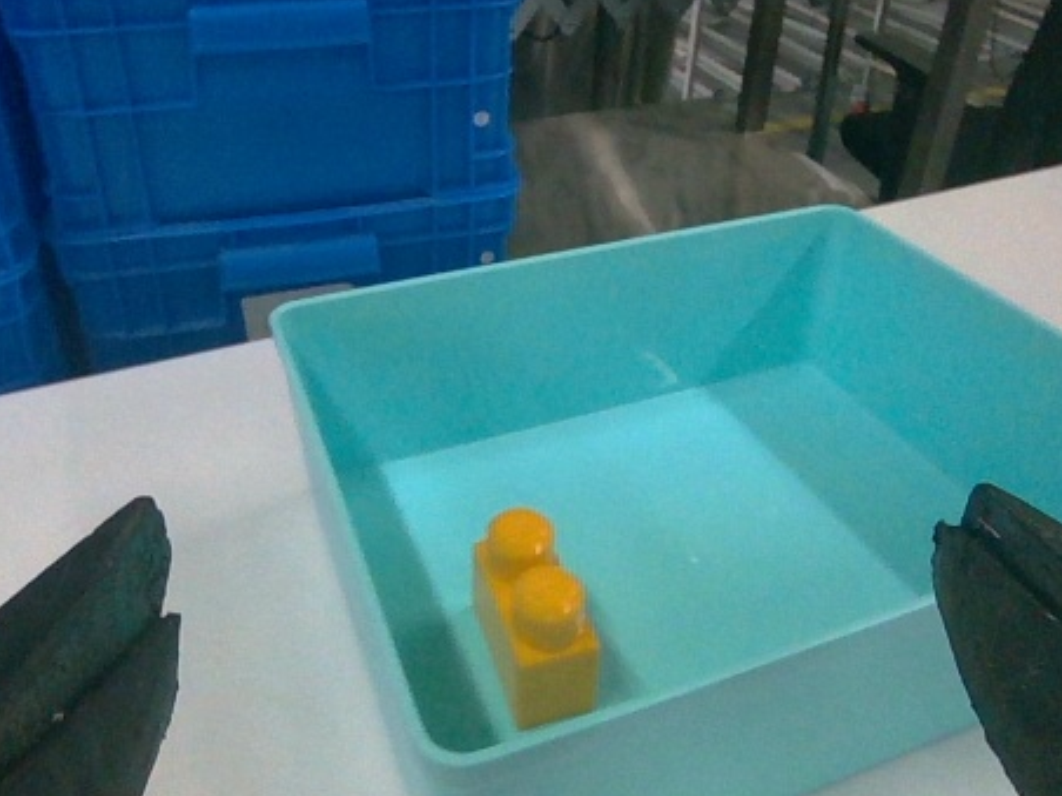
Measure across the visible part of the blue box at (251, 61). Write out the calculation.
Physical size ≈ 29.2 cm
Edges: (30, 87), (508, 31)
Size in pixels = √((508 - 30)² + (87 - 31)²) = 481 px
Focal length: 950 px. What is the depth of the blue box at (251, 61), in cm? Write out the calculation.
Distance from the camera = focal length · physical size / size in pixels = 950 · 29.2 / 481 = 57.7 cm
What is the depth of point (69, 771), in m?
0.080
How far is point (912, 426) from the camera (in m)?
0.487
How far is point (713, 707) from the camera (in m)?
0.260
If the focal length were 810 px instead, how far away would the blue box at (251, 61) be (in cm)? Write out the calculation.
Distance from the camera = focal length · physical size / size in pixels = 810 · 29.2 / 481 = 49.2 cm
